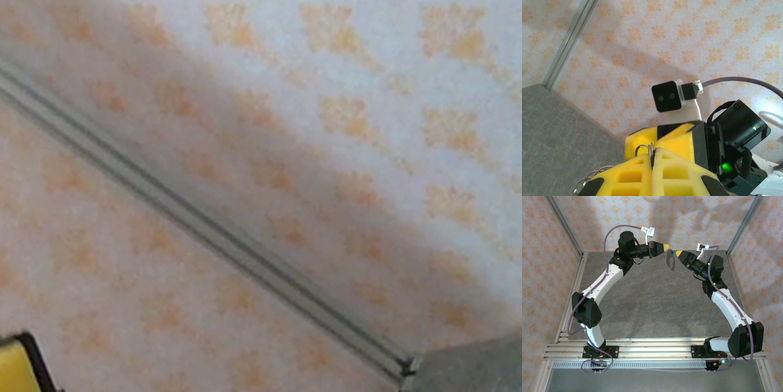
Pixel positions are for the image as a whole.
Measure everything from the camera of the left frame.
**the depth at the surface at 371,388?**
0.934 m

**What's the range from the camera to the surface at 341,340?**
0.930 m

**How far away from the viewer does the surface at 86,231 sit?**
0.844 m

